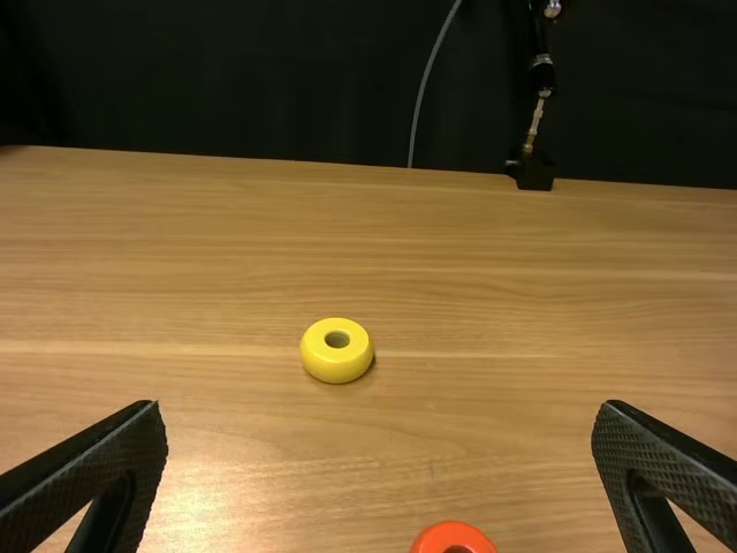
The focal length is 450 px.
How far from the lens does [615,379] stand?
0.315 metres

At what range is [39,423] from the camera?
0.247 meters

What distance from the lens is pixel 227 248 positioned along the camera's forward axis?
410 millimetres

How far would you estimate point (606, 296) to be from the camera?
0.401 m

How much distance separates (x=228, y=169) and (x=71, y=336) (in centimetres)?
30.4

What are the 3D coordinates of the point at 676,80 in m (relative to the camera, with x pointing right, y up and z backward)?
(0.454, 0.290, -0.665)

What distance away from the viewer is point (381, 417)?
272mm

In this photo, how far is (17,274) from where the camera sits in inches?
13.81

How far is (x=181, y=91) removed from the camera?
0.609 meters

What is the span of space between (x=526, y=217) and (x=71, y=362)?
1.496ft

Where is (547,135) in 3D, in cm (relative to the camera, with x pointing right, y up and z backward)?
(27.5, 21.8, -70.3)

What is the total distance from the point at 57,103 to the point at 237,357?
1.794 ft

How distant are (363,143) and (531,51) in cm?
25.6

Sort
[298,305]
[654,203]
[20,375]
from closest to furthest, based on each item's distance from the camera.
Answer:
[20,375] < [298,305] < [654,203]

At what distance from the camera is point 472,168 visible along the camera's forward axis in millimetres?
691

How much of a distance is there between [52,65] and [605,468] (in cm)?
75.4

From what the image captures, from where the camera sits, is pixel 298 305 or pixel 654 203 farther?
pixel 654 203

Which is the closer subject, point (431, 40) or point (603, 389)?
point (603, 389)

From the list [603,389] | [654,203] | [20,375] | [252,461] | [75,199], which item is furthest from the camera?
[654,203]

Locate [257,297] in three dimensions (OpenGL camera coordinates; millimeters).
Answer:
(-91, -19, -355)

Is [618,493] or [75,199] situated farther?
[75,199]

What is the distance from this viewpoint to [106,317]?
32.1 cm

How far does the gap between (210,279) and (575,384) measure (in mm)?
289
